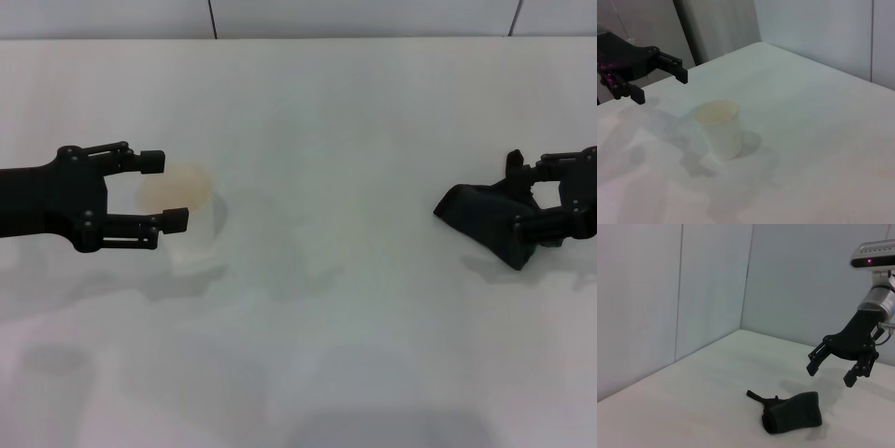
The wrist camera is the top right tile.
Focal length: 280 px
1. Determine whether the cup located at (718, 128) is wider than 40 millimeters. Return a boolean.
true
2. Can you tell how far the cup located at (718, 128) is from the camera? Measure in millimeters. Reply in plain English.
The distance from the camera to the cup located at (718, 128) is 425 millimeters.
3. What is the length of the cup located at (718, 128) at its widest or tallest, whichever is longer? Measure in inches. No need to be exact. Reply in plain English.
The true length of the cup located at (718, 128), not its pixel size, is 4 inches.
